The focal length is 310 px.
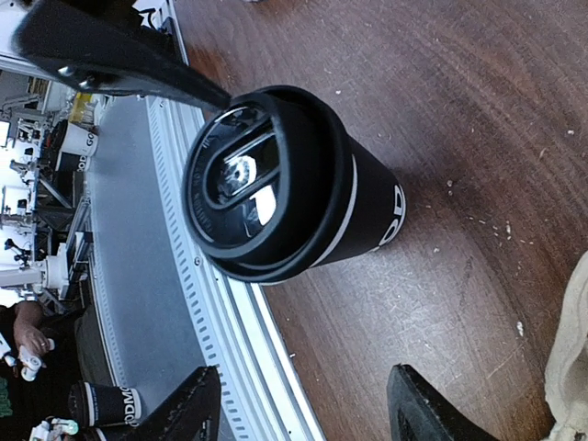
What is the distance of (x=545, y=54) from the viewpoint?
14.2cm

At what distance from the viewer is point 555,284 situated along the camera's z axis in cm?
13.8

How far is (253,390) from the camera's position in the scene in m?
0.278

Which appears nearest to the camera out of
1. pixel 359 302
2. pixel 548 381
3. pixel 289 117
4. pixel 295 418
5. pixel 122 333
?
pixel 289 117

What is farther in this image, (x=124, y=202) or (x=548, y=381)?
(x=124, y=202)

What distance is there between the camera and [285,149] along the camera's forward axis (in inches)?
4.04

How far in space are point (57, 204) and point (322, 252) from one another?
4.081m

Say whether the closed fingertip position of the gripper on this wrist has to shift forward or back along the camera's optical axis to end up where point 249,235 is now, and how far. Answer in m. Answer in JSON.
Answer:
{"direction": "forward", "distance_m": 0.022}

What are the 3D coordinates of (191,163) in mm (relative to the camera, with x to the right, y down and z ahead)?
(-50, -26, 139)

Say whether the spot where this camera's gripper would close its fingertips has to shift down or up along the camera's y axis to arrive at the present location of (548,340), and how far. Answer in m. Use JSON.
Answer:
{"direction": "down", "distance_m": 0.019}

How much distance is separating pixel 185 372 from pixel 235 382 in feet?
0.352

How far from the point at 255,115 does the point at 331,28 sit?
0.648ft

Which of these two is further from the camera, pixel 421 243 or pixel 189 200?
pixel 421 243

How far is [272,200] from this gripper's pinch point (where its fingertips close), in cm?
6.4

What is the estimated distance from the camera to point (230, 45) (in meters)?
0.353

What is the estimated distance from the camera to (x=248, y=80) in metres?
0.321

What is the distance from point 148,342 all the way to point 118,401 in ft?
0.473

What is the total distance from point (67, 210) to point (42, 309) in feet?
8.897

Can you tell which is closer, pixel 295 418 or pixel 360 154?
pixel 360 154

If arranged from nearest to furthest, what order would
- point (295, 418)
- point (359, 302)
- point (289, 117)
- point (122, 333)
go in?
point (289, 117), point (359, 302), point (295, 418), point (122, 333)

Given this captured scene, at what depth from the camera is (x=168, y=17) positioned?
0.488 meters

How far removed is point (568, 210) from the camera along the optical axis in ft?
0.448

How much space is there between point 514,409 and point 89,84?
0.953ft

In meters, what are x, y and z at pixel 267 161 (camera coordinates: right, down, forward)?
(-0.011, -0.021, 0.114)

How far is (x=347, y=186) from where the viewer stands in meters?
0.115

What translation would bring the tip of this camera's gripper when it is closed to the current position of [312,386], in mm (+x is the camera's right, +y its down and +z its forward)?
(10, 88, 148)

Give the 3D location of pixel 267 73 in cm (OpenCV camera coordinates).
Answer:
(-3.2, -15.2, 30.3)
